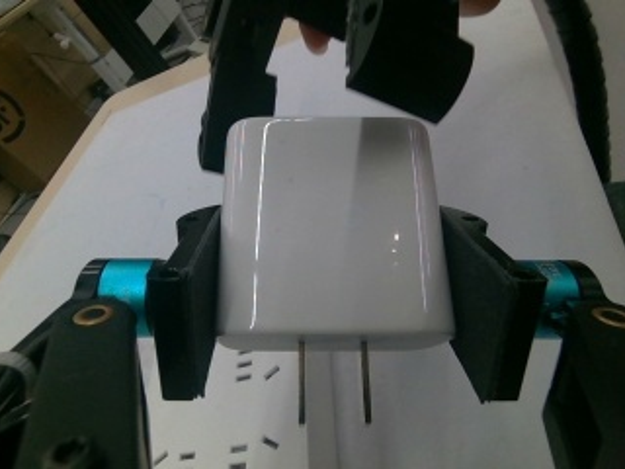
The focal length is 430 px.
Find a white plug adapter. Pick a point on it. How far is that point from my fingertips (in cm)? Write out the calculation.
Where the fingertips would meet: pixel (325, 262), depth ≈ 11.4 cm
White plug adapter: pixel (333, 268), depth ≈ 9.0 cm
Ahead = object depth - fingertip depth = 9.0 - 11.4 = -2.4 cm
Right of the fingertips ≈ 0.0 cm
Down from the fingertips ≈ 0.0 cm
Distance = √(ahead² + right² + down²) = √((-2.4)² + 0.0² + 0.0²) = 2.4 cm
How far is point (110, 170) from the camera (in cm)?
46.6
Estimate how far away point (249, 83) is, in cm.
14.1
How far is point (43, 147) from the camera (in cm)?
240.4
